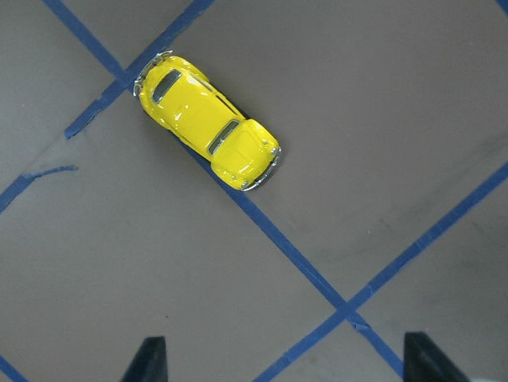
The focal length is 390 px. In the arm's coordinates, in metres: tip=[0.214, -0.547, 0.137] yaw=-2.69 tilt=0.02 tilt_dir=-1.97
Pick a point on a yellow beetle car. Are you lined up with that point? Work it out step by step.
Yellow beetle car: at (176, 94)
Where the gripper would land: (265, 257)
Gap right in the picture ≈ -0.057 m
Gap up in the picture ≈ 0.120 m
Picture right, in the arm's axes = (cos(yaw), sin(yaw)) = (cos(-2.69), sin(-2.69)) = (-0.900, -0.436)
Picture up, in the arm's axes = (-sin(yaw), cos(yaw)) = (0.436, -0.900)
Move = gap right × picture right + gap up × picture up = -0.057 × (-0.900, -0.436) + 0.120 × (0.436, -0.900) = (0.104, -0.083) m
Goal = tip + move = (0.214, -0.547) + (0.104, -0.083) = (0.318, -0.630) m
Distance to move = √(0.104² + (-0.083)²) = 0.133 m
Lined up (within 0.02 m)? 0.133 ≥ 0.02, so no
